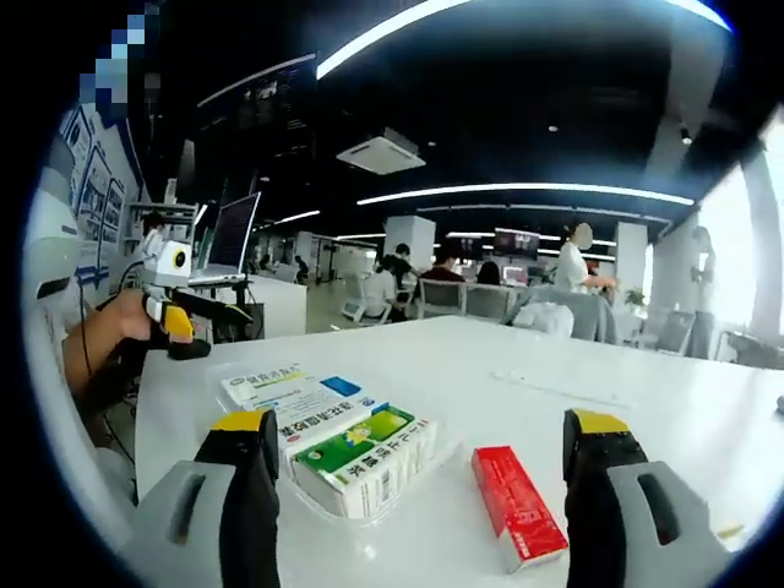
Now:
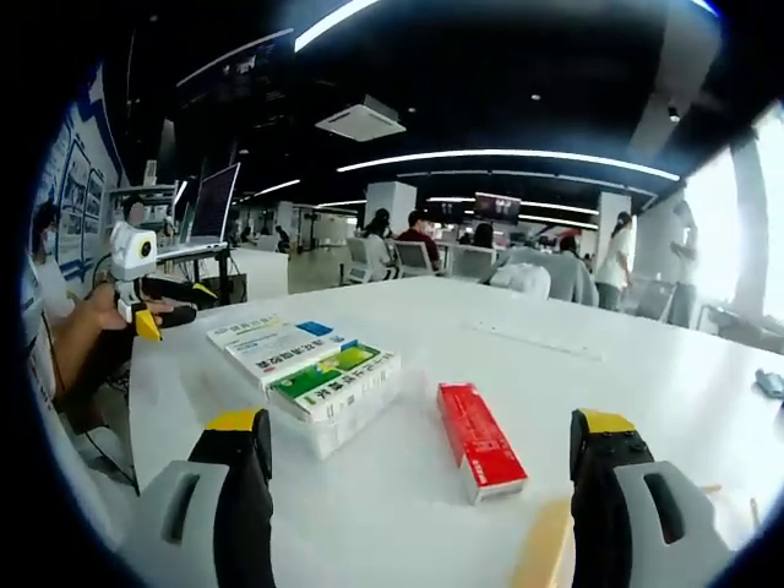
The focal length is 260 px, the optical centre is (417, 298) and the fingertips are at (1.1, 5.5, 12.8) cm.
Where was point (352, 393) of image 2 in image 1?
[387, 469]
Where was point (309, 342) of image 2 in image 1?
[336, 404]
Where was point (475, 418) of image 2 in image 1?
[515, 486]
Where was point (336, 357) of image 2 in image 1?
[367, 423]
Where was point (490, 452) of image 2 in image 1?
[532, 523]
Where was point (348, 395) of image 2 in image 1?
[383, 471]
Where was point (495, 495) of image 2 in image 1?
[535, 565]
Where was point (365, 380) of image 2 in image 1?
[401, 453]
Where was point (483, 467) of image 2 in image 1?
[525, 540]
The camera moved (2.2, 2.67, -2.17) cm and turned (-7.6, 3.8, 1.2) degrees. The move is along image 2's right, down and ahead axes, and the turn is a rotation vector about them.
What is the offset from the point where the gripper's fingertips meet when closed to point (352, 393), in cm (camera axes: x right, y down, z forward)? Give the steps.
Same point in image 1: (387, 469)
Lens distortion: too large to triangulate
Estimated depth: about 19.2 cm
Right of the camera: about -5.2 cm
Down from the camera: about 7.6 cm
Offset = (right, down, depth) - fingertips = (-5.2, 7.6, 19.2) - (1.1, 5.5, 12.8) = (-6.3, 2.1, 6.4) cm
Is that point where the fingertips would close? no
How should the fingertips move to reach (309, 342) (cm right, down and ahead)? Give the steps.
Same point in image 1: (336, 404)
Lens distortion: too large to triangulate
Estimated depth: about 24.6 cm
Right of the camera: about -11.0 cm
Down from the camera: about 4.5 cm
Offset = (right, down, depth) - fingertips = (-11.0, 4.5, 24.6) - (1.1, 5.5, 12.8) = (-12.1, -1.0, 11.8) cm
Is that point where the fingertips would close? no
